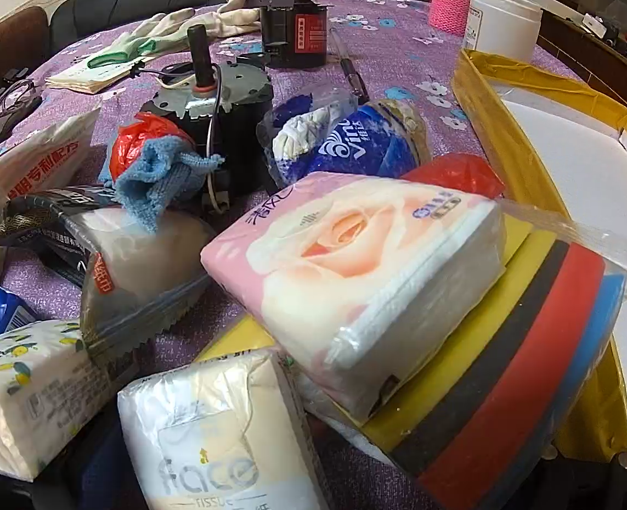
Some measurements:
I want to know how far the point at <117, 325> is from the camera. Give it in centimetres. Along the camera's viewing axis, the point at <117, 325> is 8.6 cm out.
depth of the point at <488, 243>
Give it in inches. From the lens, the point at <488, 243> is about 2.8 in away.
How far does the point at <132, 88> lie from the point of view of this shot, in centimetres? From the viewpoint of this photo, the point at <132, 88> is 26.0 cm away.
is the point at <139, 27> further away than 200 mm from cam yes
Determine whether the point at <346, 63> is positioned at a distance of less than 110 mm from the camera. no
